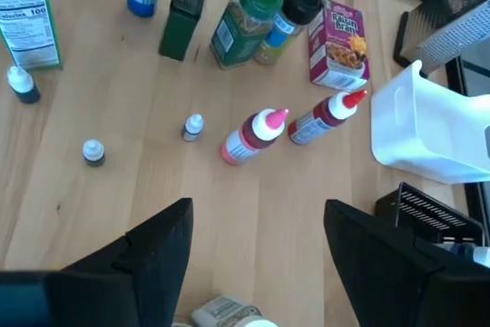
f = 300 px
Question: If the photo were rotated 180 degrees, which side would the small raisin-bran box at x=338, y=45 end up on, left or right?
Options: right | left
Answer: left

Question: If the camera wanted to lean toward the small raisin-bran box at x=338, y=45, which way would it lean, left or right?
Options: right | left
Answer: right

